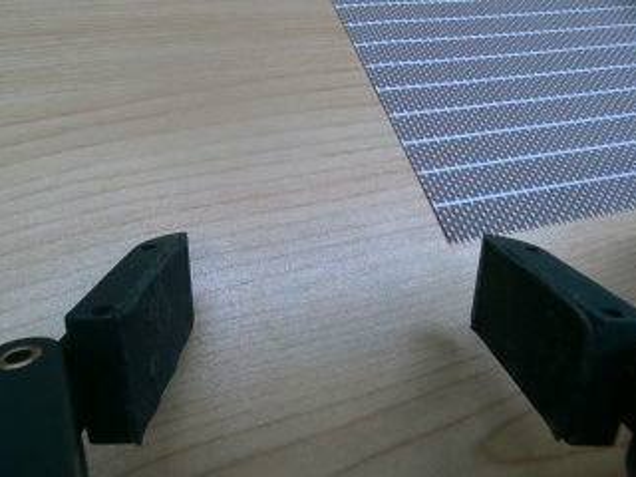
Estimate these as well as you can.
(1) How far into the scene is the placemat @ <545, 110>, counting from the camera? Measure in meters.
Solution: Around 0.164 m.
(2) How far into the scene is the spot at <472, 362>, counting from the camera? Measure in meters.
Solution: Around 0.110 m.
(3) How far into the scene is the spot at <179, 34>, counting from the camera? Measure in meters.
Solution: Around 0.156 m.
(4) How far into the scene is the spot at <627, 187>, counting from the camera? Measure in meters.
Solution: Around 0.149 m.
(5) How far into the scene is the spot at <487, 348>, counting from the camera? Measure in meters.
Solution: Around 0.113 m.
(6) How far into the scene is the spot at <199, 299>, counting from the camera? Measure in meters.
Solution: Around 0.107 m.
